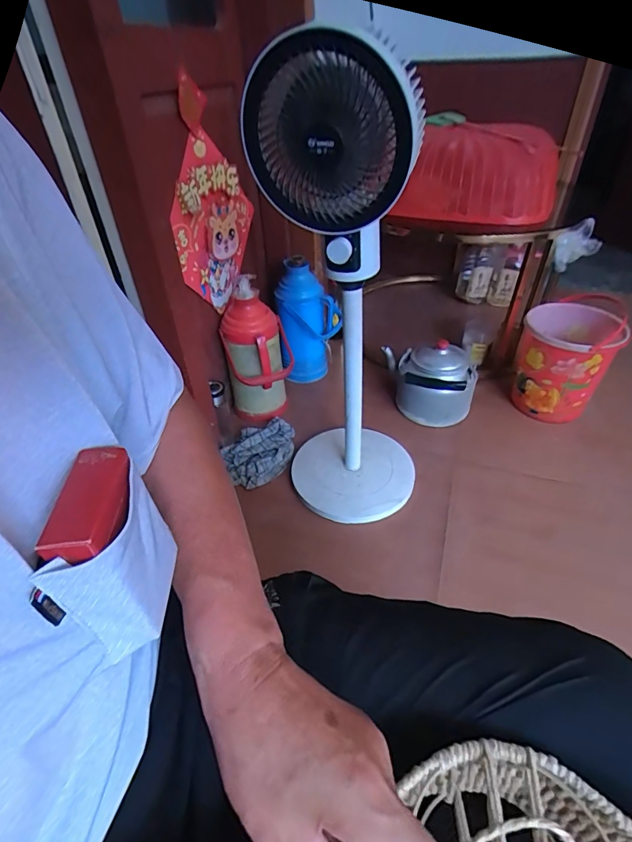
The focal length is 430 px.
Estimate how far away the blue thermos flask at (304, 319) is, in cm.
130.5
